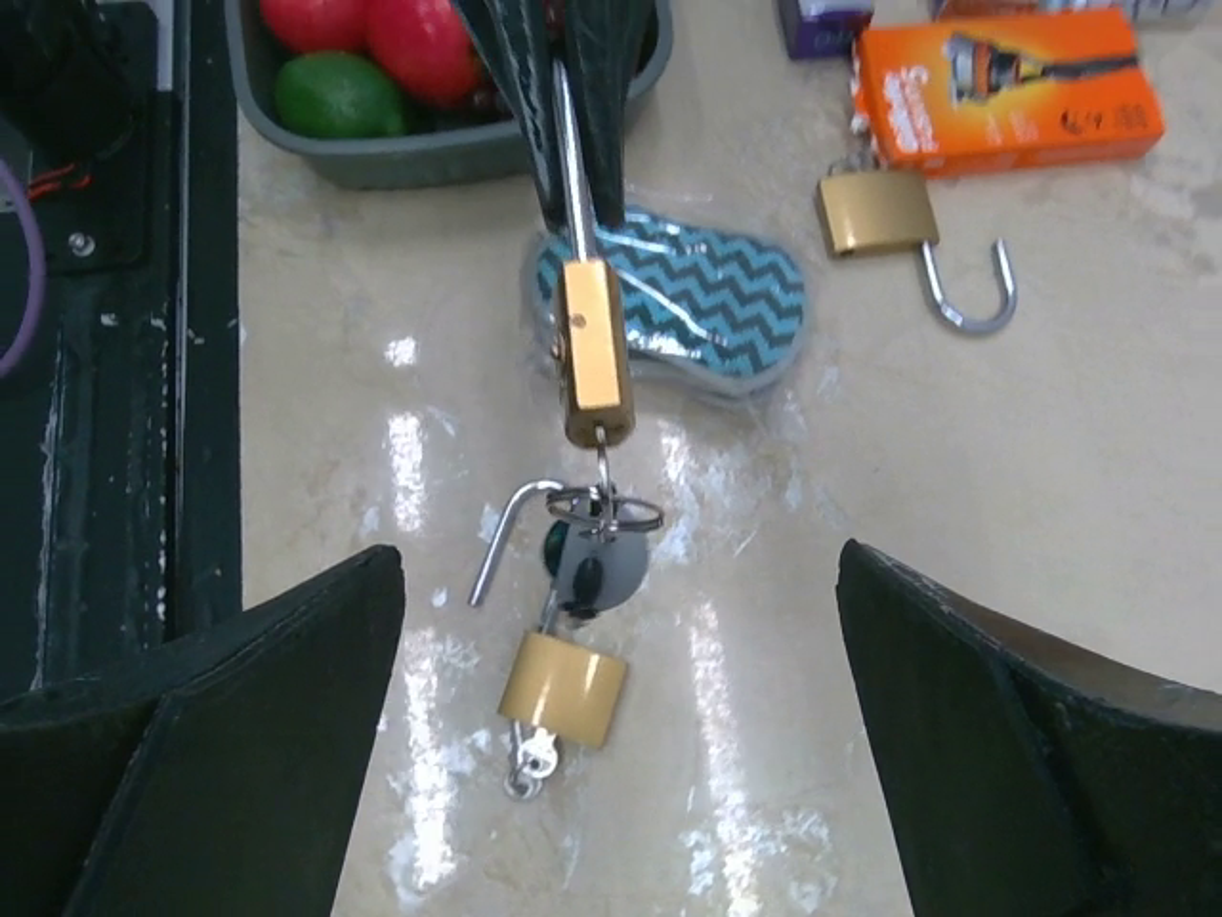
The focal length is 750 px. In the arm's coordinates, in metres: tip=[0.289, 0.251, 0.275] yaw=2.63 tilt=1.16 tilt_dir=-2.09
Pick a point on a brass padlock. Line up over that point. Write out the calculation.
Brass padlock: pixel (562, 688)
Where the gripper would land: (615, 643)
Offset right in the picture ≈ -0.027 m
Offset up in the picture ≈ -0.024 m
Picture right, in the arm's axes = (cos(yaw), sin(yaw)) = (cos(2.63), sin(2.63)) = (-0.872, 0.490)
Picture up, in the arm's axes = (-sin(yaw), cos(yaw)) = (-0.490, -0.872)
Move = offset right × picture right + offset up × picture up = -0.027 × (-0.872, 0.490) + (-0.024) × (-0.490, -0.872) = (0.035, 0.008) m
Target = tip + move = (0.289, 0.251) + (0.035, 0.008) = (0.324, 0.259) m
Distance to move = √(0.035² + 0.008²) = 0.036 m
Lined up already (within 0.02 m)? 0.036 ≥ 0.02, so no
